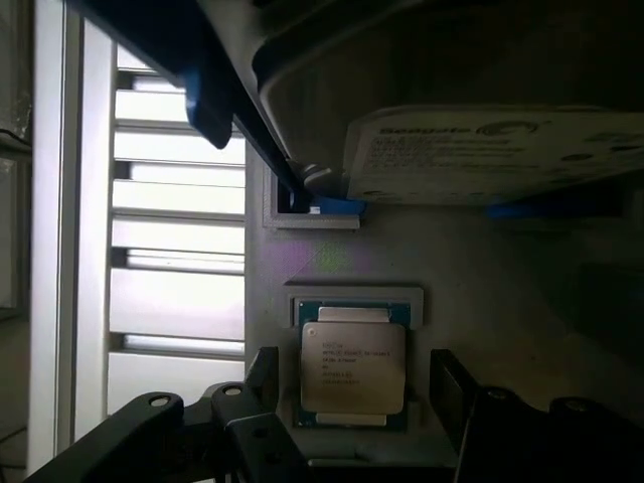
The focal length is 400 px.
So how far away from us is pixel x=464, y=342 in this picture? Give it in cm.
Answer:
17
Pixel x=456, y=65 and pixel x=124, y=246: which is further from the camera?
Answer:
pixel x=124, y=246
For this image, determine the depth of pixel x=480, y=339. Give it in cm.
Answer:
17
Can you measure pixel x=536, y=263 to pixel x=196, y=176? Give it in cm.
Answer:
15
What is the distance between pixel x=480, y=339 and pixel x=124, y=246, measured point to point? Give it in cm.
Answer:
17
How far would I have to move to get from pixel x=464, y=342 to pixel x=51, y=374 in a straight line? Give it in cm.
Answer:
19
depth from camera for pixel x=536, y=263
Give it in cm.
Answer:
17
depth of pixel x=51, y=374
Give it in cm.
Answer:
18
